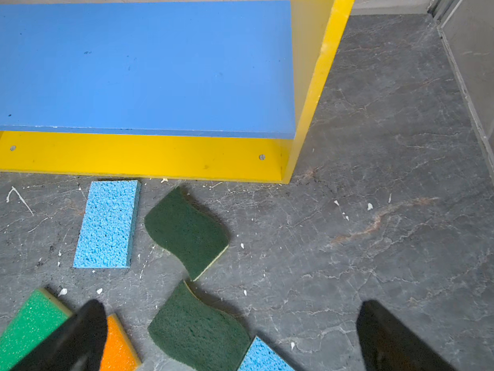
- Tapping the green sponge located at [199, 335] on its left side as the camera sees it: will that move the green sponge located at [199, 335] away from the light blue sponge located at [103, 248]? Format: JSON
- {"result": "yes"}
- Suppose the wrist-camera picture is spun 180 degrees. Of the green sponge located at [199, 335] or the light blue sponge located at [103, 248], which ends up closer to the image's top? Format: JSON
- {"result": "the green sponge"}
- If this photo were rotated 180 degrees, which side would the blue board located at [143, 69] be on, right or left? Format: JSON
- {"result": "right"}
- Suppose the planner flips the frame vertically. Which side, left or right, holds the blue board located at [143, 69]? Format: JSON
- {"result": "left"}
